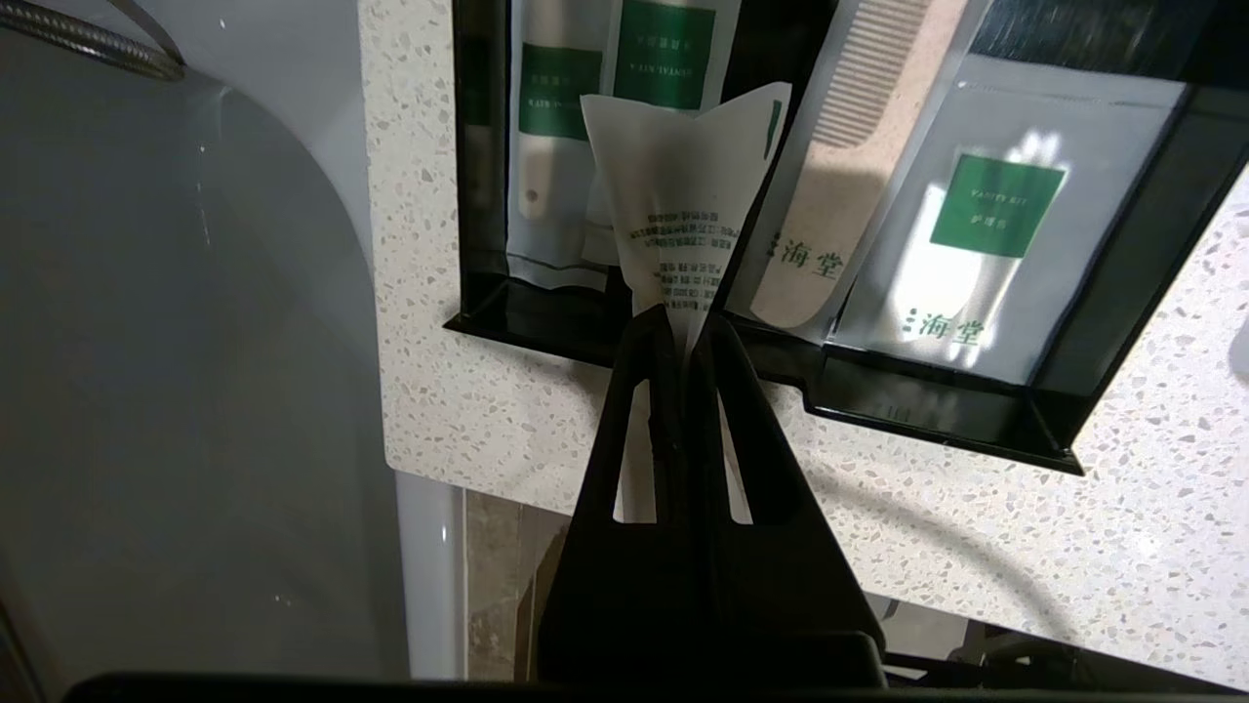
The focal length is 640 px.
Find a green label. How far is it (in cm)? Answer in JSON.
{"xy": [1003, 191], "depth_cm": 18.8}
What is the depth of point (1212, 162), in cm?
16.0
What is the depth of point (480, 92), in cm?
21.0
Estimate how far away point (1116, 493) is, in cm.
24.1
